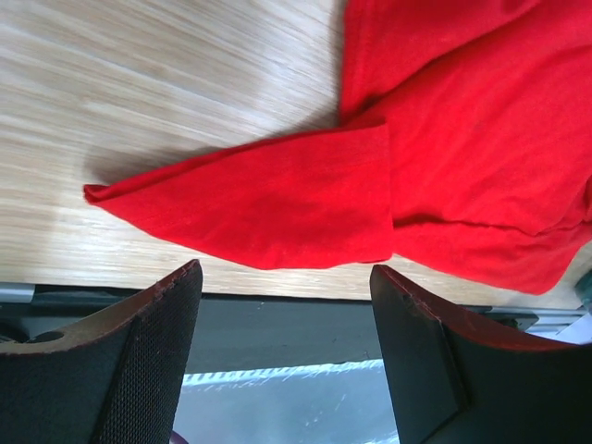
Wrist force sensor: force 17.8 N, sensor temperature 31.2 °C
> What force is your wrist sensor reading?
17.8 N
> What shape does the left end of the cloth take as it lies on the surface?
It tapers to a narrow point.
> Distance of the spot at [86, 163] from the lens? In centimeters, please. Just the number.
16.9
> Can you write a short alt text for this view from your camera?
Red fabric lies spread on a pale wood-grain surface, with two dark gripper fingers in the foreground.
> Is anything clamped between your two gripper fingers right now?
No, nothing.
